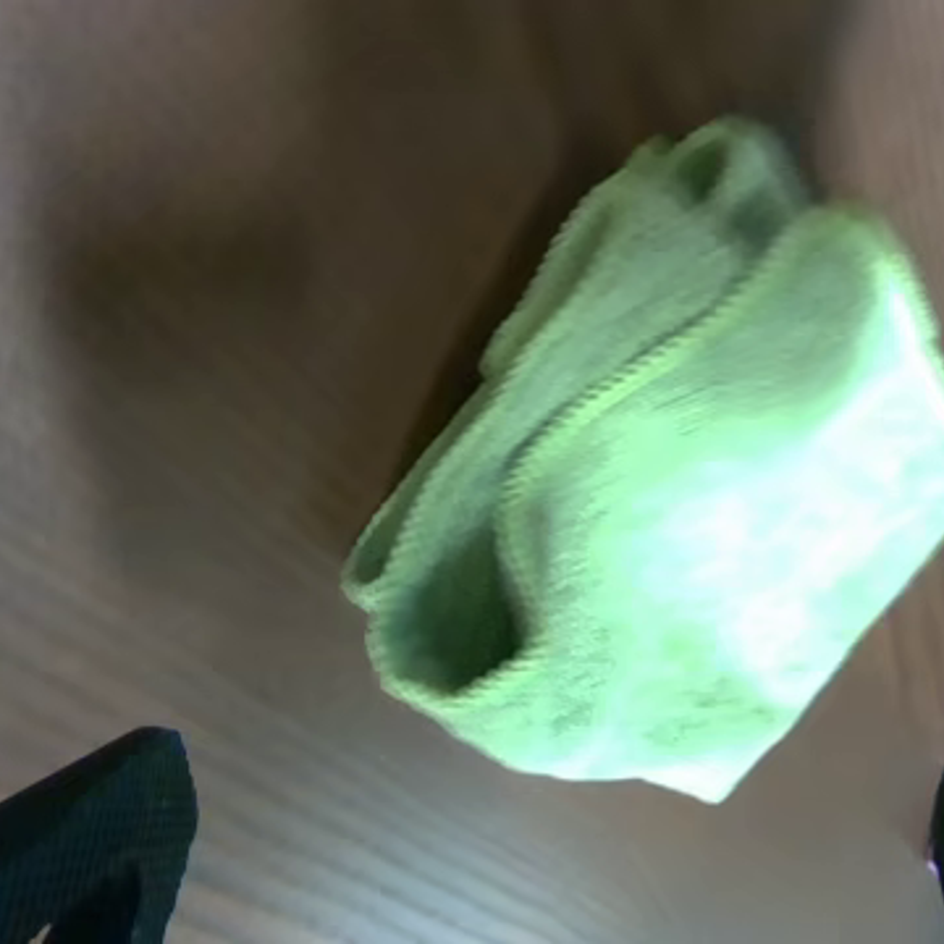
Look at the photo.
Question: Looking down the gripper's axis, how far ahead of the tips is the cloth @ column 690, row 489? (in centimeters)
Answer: 9.0 cm

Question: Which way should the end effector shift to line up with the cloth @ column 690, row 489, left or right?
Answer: right

